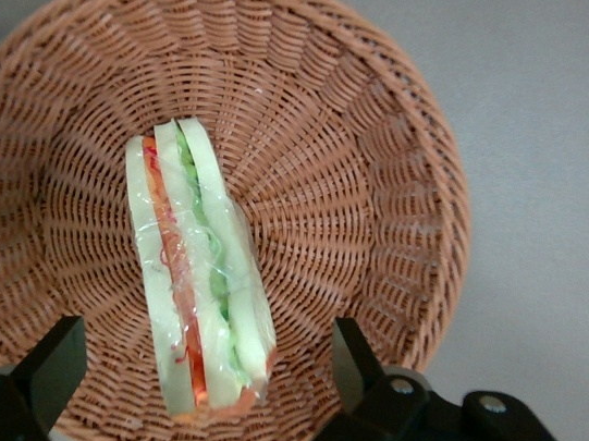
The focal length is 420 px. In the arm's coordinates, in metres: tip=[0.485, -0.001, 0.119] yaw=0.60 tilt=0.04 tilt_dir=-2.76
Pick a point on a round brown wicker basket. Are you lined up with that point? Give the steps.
Round brown wicker basket: at (350, 139)
Where the gripper would land: (217, 300)
Offset right in the picture ≈ 0.075 m
Offset up in the picture ≈ 0.065 m
Picture right, in the arm's axes = (cos(yaw), sin(yaw)) = (cos(0.60), sin(0.60)) = (0.825, 0.565)
Picture up, in the arm's axes = (-sin(yaw), cos(yaw)) = (-0.565, 0.825)
Move = offset right * picture right + offset up * picture up = 0.075 * (0.825, 0.565) + 0.065 * (-0.565, 0.825) = (0.025, 0.096) m
New position = tip + move = (0.485, -0.001) + (0.025, 0.096) = (0.510, 0.095) m
Length of the move = sqrt(0.025^2 + 0.096^2) = 0.099 m
Lined up (within 0.02 m)? 0.099 >= 0.02, so no
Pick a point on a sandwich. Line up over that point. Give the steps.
Sandwich: at (198, 281)
Where the gripper would land: (217, 300)
Offset right in the picture ≈ -0.009 m
Offset up in the picture ≈ 0.006 m
Picture right, in the arm's axes = (cos(yaw), sin(yaw)) = (cos(0.60), sin(0.60)) = (0.825, 0.565)
Picture up, in the arm's axes = (-sin(yaw), cos(yaw)) = (-0.565, 0.825)
Move = offset right * picture right + offset up * picture up = -0.009 * (0.825, 0.565) + 0.006 * (-0.565, 0.825) = (-0.011, 0.000) m
New position = tip + move = (0.485, -0.001) + (-0.011, 0.000) = (0.474, -0.001) m
Length of the move = sqrt((-0.011)^2 + 0.000^2) = 0.011 m
Lined up already (within 0.02 m)? 0.011 < 0.02, so yes
